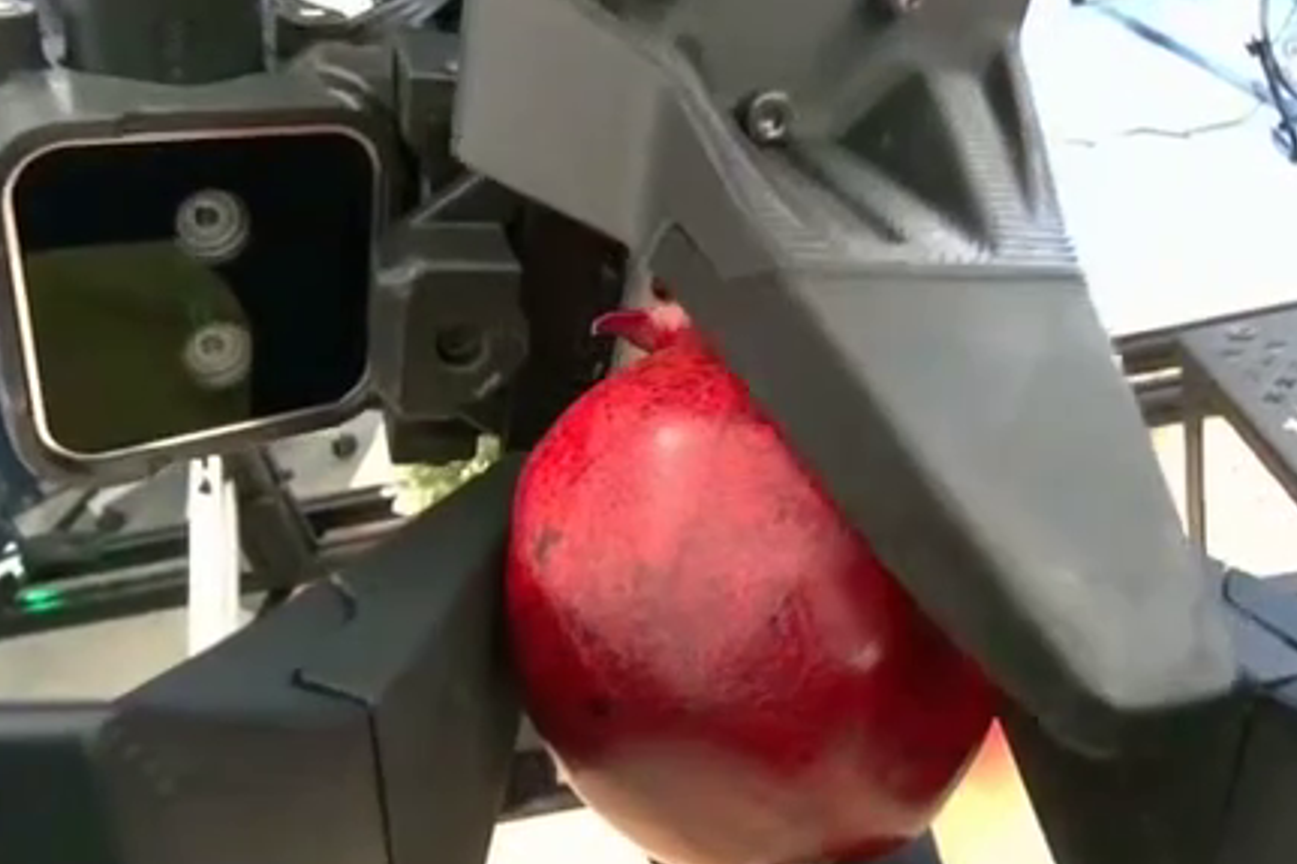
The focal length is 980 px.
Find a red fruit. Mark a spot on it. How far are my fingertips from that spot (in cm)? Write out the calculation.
Where the fingertips would meet: pixel (765, 503), depth ≈ 10.9 cm
Red fruit: pixel (759, 708), depth ≈ 7.0 cm
Forward = object depth − fingertip depth = 7.0 − 10.9 = -3.9 cm
Right of the fingertips ≈ -0.4 cm
Down from the fingertips ≈ 0.8 cm
Total distance = √(forward² + right² + down²) = √((-3.9)² + (-0.4)² + 0.8²) = 4.0 cm
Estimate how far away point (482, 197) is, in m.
0.126
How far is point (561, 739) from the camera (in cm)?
7.7
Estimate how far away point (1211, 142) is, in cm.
280.3
